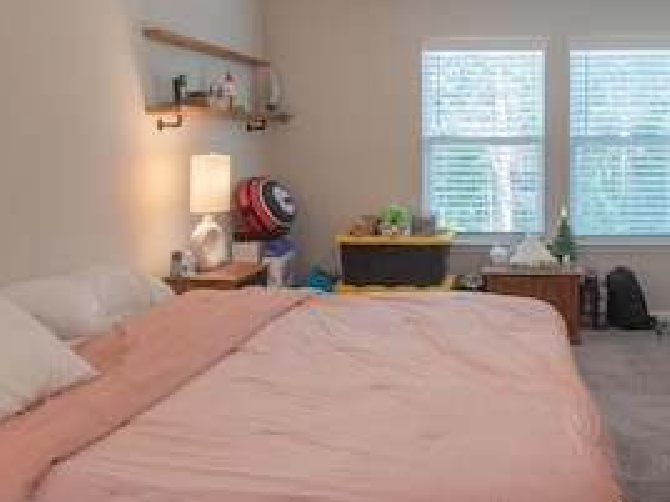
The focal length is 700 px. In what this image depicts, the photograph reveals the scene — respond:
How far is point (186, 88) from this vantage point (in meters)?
4.18

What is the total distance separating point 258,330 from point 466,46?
3049 millimetres

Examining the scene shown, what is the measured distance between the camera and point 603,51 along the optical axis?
4779mm

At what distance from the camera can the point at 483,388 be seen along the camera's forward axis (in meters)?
2.09

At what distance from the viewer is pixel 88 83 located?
3.42 meters

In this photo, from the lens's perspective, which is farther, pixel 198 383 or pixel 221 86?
pixel 221 86

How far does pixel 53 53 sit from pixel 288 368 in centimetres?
173

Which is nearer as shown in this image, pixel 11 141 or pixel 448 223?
pixel 11 141

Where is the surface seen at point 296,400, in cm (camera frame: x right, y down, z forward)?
(-9, 42, 217)

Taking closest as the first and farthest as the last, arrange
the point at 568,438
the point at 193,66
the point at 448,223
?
the point at 568,438, the point at 193,66, the point at 448,223

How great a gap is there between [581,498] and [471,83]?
13.4 ft

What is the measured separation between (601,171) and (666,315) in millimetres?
1193

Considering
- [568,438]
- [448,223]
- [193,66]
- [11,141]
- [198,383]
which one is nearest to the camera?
[568,438]

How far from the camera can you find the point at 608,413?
3.39m

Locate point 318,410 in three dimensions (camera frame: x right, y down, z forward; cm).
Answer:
(-2, 43, 207)

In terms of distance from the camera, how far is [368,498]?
1.55 meters

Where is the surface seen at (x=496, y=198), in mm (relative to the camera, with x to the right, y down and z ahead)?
(1222, -396, 5189)

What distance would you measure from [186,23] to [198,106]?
0.61m

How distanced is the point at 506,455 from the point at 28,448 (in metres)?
1.08

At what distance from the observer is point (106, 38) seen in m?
3.52

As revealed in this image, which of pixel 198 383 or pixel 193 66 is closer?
pixel 198 383

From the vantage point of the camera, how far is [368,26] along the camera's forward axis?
518 cm

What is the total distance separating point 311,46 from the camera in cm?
530
